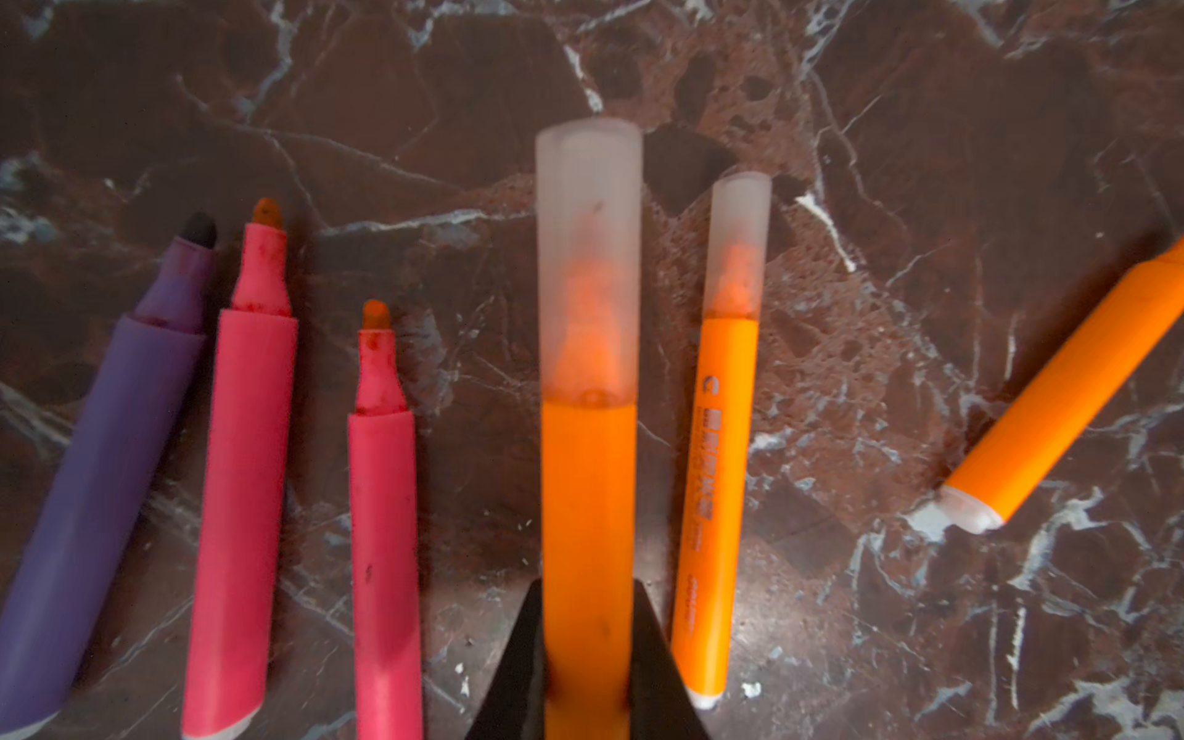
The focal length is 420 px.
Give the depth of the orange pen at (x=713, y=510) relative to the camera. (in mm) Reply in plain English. Roughly 110mm.
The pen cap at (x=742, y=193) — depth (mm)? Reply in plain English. Around 109mm.
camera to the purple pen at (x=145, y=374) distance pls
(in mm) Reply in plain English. 95mm from the camera.
